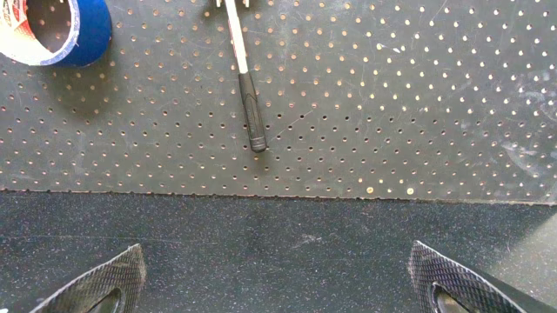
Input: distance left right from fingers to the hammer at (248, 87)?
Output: 1.4 inches left
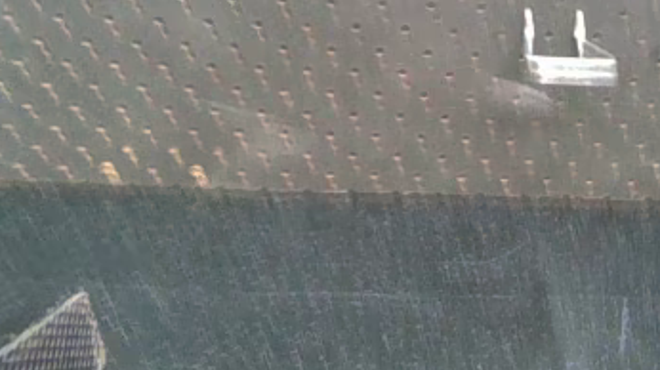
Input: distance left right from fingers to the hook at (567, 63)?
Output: 3.3 inches right
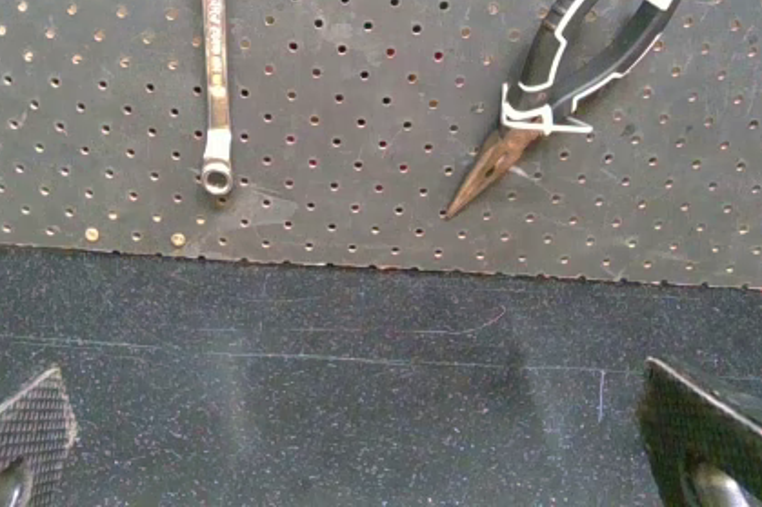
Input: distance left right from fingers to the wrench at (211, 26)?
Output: 3.2 inches left
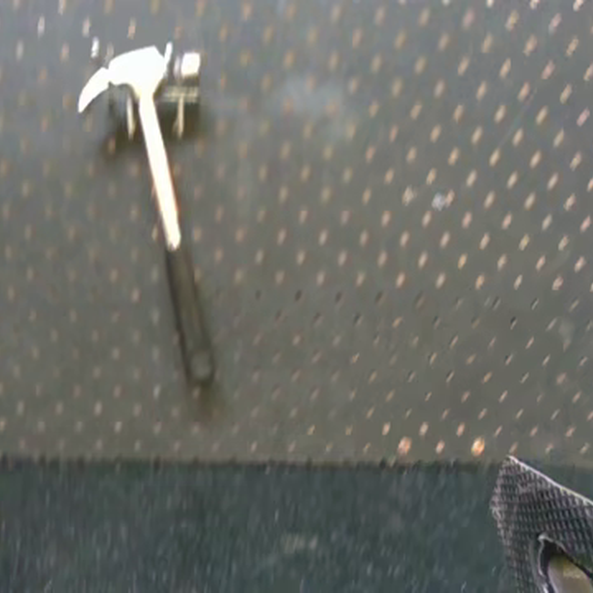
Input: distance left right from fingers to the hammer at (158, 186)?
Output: 2.1 inches left
